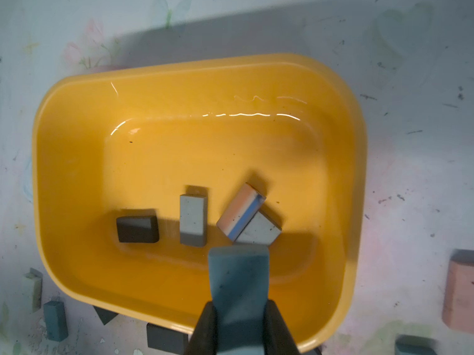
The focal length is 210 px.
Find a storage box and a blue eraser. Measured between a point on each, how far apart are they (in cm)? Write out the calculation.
Storage box: pixel (39, 177), depth ≈ 17.7 cm
Blue eraser: pixel (238, 277), depth ≈ 8.4 cm
Offset in the image plane ≈ 17.1 cm
Depth offset = 17.7 - 8.4 = 9.3 cm
Straight-line distance = sqrt(offset in the image plane^2 + depth offset^2) = sqrt(17.1^2 + 9.3^2) = 19.5 cm
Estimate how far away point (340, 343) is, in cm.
17.9
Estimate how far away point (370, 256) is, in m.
0.169
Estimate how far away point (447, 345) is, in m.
0.158
